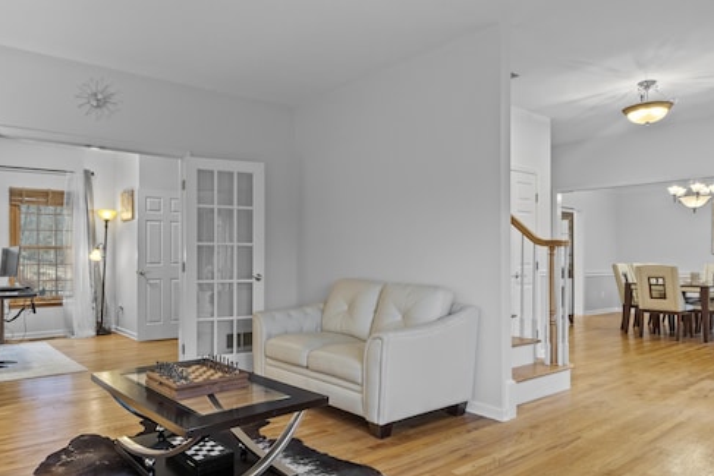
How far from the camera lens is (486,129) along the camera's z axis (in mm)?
3829

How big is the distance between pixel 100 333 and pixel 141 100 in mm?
4066

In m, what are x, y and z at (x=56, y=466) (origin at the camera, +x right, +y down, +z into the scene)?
(-1.58, 1.20, 2.69)

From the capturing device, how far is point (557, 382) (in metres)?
4.42

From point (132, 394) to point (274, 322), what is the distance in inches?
78.2

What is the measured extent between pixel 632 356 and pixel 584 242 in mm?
4717

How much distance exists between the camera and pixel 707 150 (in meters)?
6.30

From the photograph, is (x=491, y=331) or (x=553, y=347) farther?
(x=553, y=347)

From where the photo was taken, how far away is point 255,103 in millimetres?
5402

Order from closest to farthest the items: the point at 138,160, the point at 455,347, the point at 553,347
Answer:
the point at 455,347
the point at 553,347
the point at 138,160

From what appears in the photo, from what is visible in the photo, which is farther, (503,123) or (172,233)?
(172,233)

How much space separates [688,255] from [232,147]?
352 inches

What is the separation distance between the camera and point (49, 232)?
7318 mm

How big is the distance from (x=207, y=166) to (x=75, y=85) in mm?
1256

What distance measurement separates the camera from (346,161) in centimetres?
507

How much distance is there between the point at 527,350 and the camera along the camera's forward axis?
4745 millimetres

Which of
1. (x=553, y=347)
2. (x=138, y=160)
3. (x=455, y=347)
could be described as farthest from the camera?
(x=138, y=160)

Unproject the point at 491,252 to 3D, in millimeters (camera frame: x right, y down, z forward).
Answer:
(928, 104, 3786)

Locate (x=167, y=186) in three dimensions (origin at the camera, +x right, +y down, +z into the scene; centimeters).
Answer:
(-261, -71, 725)

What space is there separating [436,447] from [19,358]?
15.7 feet

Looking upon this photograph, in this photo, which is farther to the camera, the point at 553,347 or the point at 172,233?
the point at 172,233

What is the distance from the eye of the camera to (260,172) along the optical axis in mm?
5261

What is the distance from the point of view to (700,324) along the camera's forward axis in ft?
26.7
